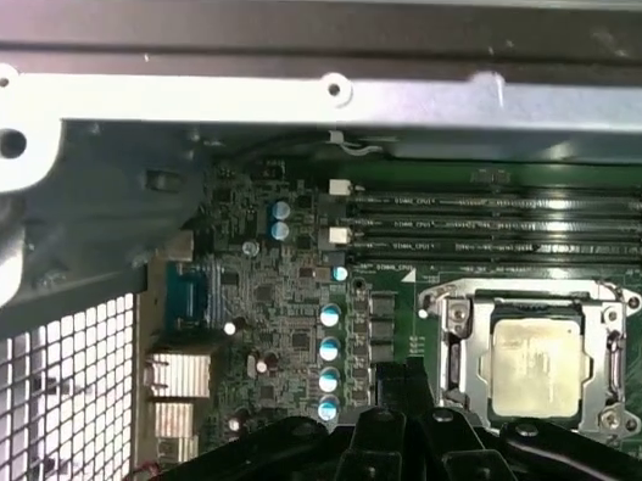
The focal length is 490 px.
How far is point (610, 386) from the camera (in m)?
0.21
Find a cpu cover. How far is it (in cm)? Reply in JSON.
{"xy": [520, 294], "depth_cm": 21.7}
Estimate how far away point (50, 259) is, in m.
0.10
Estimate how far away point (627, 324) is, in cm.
22.0
